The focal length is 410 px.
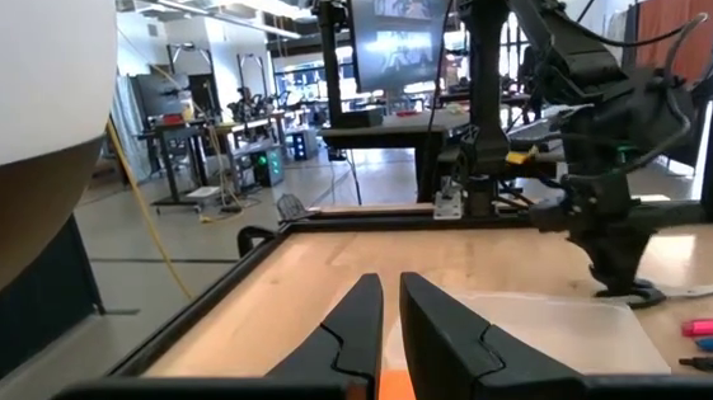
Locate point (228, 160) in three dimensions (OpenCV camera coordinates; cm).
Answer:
(-128.0, -38.9, 408.6)

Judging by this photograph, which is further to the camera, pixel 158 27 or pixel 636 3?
pixel 158 27

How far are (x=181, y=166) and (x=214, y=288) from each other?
4.450 m

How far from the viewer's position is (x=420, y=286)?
0.311 ft

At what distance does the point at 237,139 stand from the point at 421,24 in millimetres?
3419

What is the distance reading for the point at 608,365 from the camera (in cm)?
36.3

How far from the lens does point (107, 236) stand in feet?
11.928

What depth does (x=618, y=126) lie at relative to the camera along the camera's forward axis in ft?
1.347

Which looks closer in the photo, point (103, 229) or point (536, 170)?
point (536, 170)

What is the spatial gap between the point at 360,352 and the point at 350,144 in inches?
48.38

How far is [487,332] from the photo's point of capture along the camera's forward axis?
7.1 cm

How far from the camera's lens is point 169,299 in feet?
7.683

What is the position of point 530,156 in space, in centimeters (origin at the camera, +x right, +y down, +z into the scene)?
(39.0, -9.6, 93.2)

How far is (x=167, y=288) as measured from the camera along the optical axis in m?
2.479

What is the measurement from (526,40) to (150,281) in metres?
2.721

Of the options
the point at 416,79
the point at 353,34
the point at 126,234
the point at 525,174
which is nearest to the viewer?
the point at 525,174

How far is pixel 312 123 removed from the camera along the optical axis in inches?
196.52

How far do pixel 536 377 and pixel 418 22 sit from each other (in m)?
1.557

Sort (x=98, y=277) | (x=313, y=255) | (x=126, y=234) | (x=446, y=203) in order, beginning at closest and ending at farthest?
(x=313, y=255)
(x=446, y=203)
(x=98, y=277)
(x=126, y=234)

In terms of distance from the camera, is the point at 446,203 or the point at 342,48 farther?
the point at 342,48

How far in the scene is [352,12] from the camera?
1.153 meters

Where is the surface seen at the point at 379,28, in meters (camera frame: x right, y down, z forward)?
(0.068, -0.519, 1.264)

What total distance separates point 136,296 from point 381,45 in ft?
6.876
